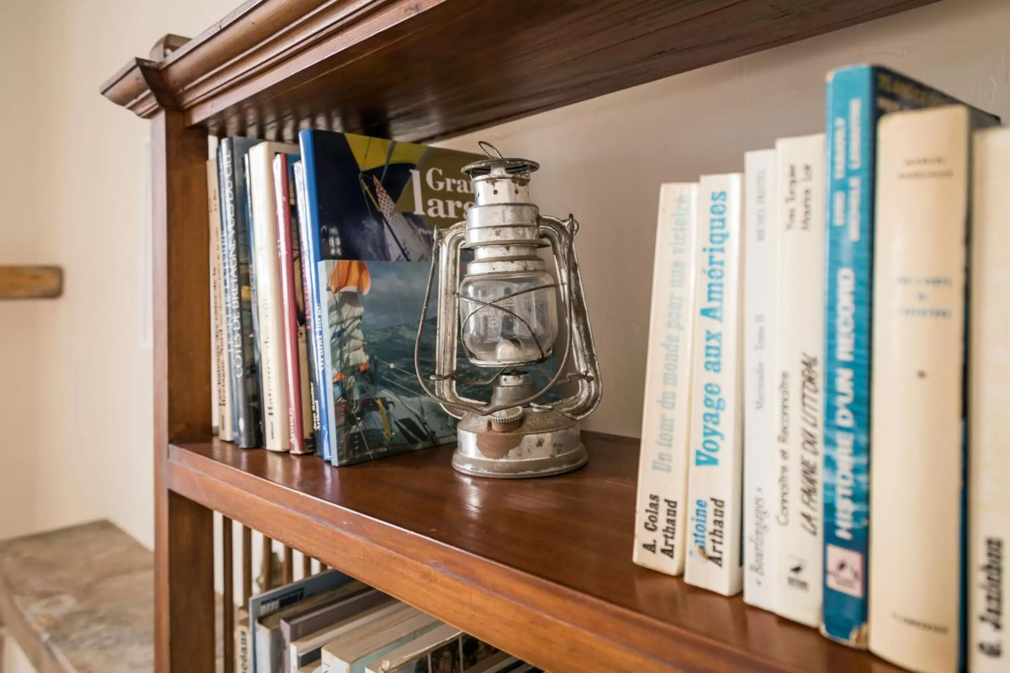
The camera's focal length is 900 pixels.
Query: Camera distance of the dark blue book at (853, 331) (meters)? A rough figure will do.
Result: 0.39 meters
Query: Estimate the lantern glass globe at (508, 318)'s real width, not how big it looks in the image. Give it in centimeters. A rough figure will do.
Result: 7 centimeters
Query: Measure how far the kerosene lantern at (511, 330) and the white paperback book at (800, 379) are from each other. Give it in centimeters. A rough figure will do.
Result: 27 centimeters
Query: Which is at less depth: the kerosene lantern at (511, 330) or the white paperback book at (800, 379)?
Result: The white paperback book
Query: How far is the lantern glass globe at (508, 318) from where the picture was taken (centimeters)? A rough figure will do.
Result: 64 centimeters
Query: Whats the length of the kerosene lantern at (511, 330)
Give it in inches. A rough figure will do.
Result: 9 inches
